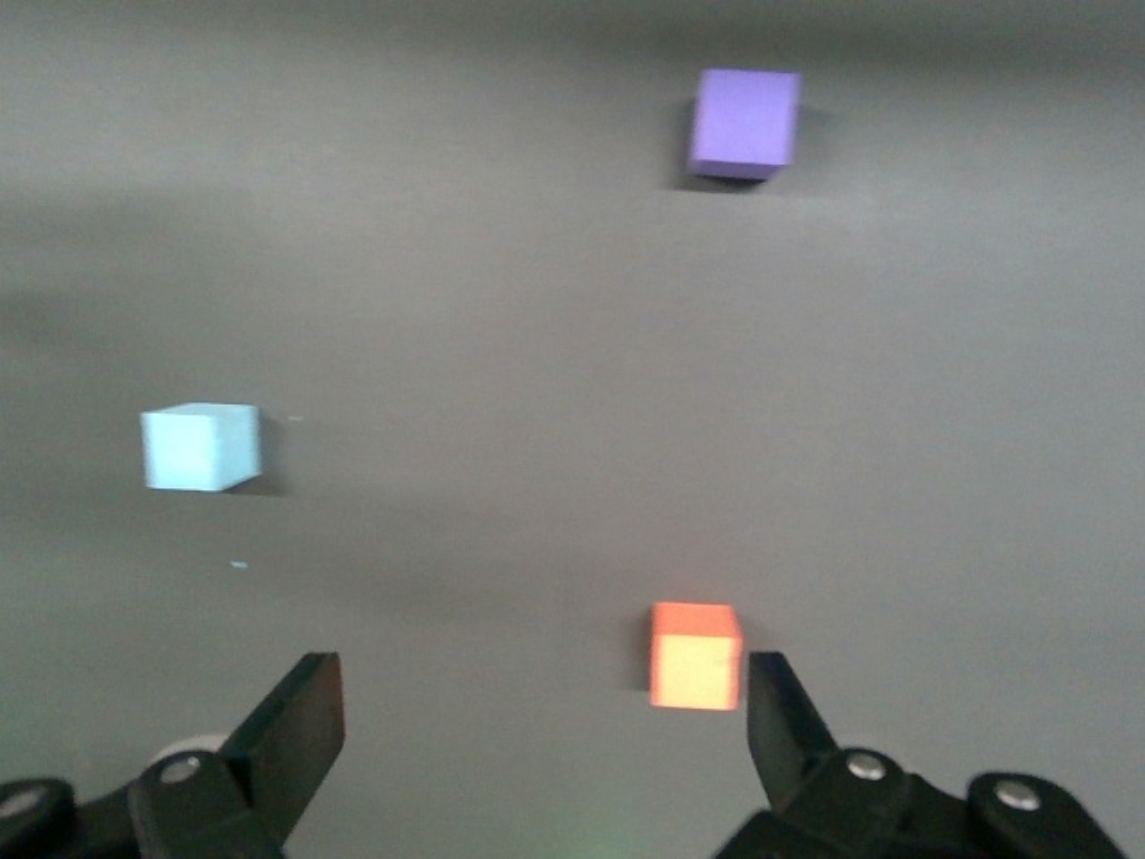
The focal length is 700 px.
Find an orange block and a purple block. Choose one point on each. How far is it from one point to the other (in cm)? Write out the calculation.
Orange block: pixel (695, 657), depth ≈ 54.7 cm
Purple block: pixel (746, 122), depth ≈ 47.2 cm
Offset in the image plane ≈ 39.1 cm
Depth offset = 54.7 - 47.2 = 7.5 cm
Total distance = √(offset in the image plane² + depth offset²) = √(39.1² + 7.5²) = 39.8 cm
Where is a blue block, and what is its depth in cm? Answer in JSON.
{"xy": [203, 448], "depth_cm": 54.6}
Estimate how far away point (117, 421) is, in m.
0.613
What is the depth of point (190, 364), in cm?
59.8
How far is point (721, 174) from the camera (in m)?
0.520
